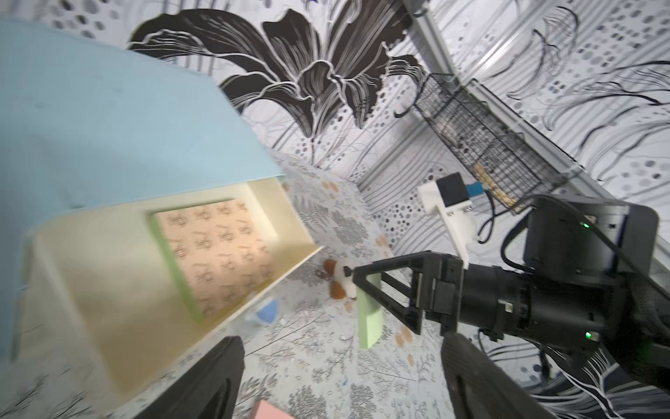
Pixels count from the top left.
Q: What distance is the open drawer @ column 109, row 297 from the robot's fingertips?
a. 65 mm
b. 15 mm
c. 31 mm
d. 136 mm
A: d
